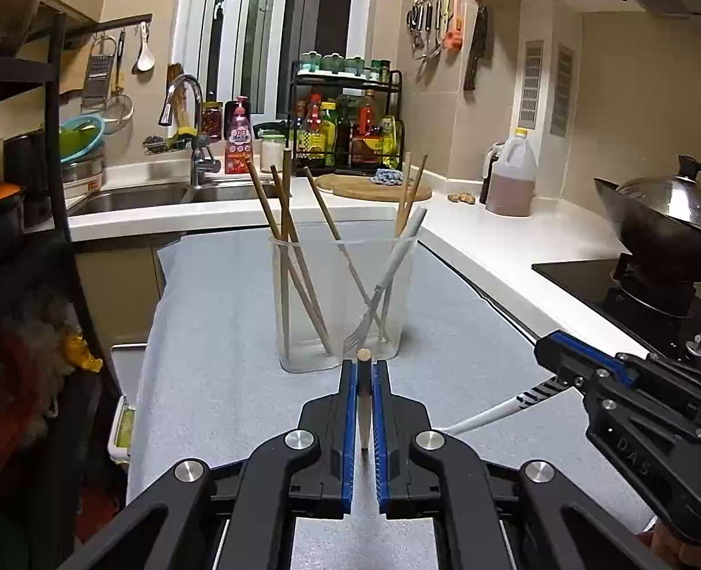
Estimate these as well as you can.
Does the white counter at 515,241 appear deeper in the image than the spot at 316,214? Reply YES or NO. NO.
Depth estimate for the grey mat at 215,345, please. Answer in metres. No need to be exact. 0.41 m.
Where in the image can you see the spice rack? 348,126
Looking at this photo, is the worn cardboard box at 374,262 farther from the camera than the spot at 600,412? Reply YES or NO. Not in view.
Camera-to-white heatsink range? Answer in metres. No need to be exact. Not found.
